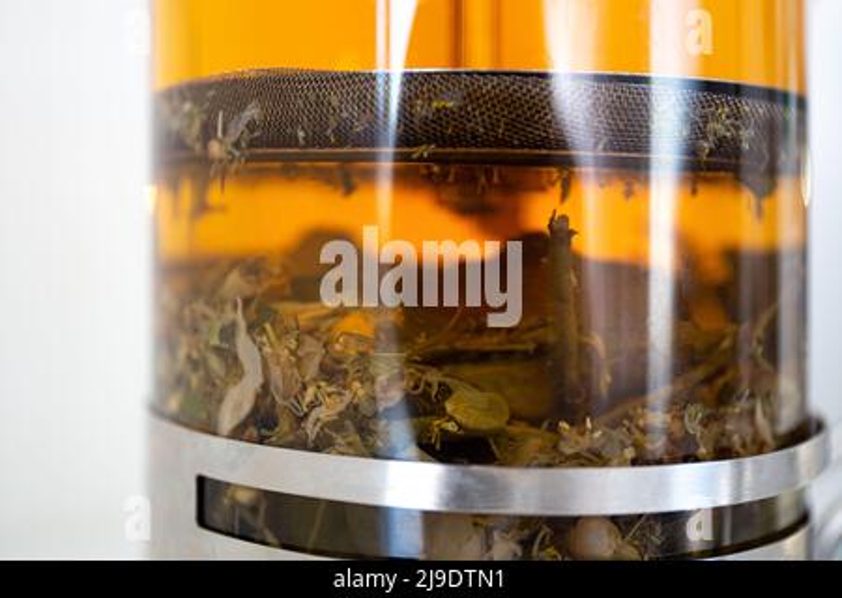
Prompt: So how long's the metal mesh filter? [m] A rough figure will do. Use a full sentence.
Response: A ruler laid along the metal mesh filter would read about 0.09 m.

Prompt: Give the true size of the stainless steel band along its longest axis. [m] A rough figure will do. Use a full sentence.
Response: Taking its longest dimension, the stainless steel band measures about 0.09 m.

